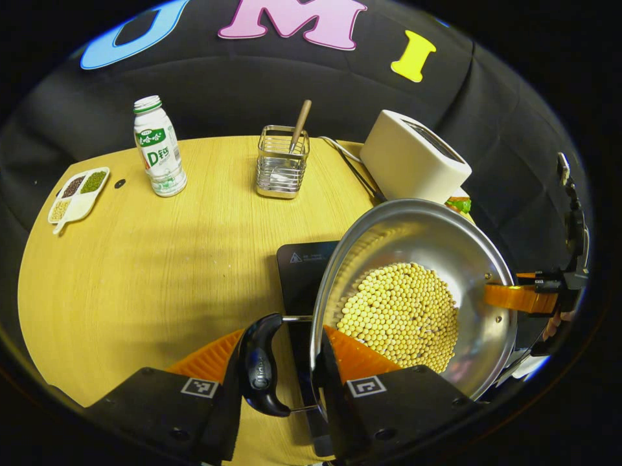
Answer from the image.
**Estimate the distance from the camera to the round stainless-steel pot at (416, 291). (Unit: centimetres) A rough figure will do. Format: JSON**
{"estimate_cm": 21}

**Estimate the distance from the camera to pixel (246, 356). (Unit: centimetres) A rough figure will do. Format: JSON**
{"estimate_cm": 9}

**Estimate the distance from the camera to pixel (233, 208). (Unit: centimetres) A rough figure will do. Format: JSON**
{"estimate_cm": 30}

